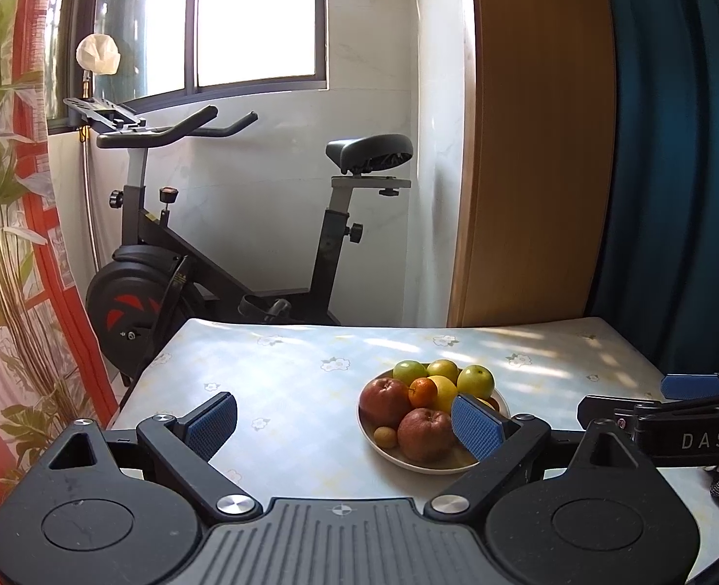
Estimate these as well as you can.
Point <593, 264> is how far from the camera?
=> 643 millimeters.
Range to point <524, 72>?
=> 492 millimeters.
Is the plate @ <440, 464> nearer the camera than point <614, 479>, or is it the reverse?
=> Point <614, 479>.
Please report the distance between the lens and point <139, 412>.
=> 417 millimeters.
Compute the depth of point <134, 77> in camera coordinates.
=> 1019 millimeters.
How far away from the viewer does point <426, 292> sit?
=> 965 millimeters.
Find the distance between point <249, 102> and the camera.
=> 1044 millimeters.
